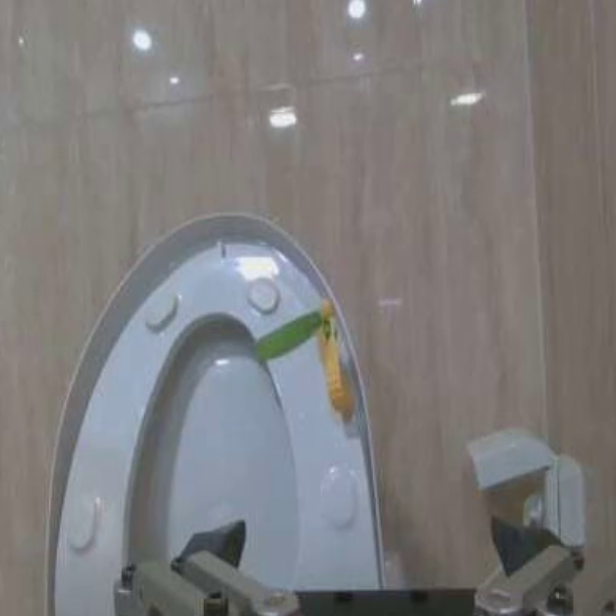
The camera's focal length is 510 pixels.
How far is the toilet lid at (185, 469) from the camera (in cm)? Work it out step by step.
Real size ≈ 38.3 cm
Edge pixels: (52, 484), (371, 450)
Apparent size = √((371 - 52)² + (484 - 450)²) = 321 px
Distance = focal length · real size / apparent size = 510 · 38.3 / 321 = 60.9 cm
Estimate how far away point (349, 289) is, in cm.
90.5
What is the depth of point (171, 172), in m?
0.91
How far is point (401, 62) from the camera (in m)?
0.89
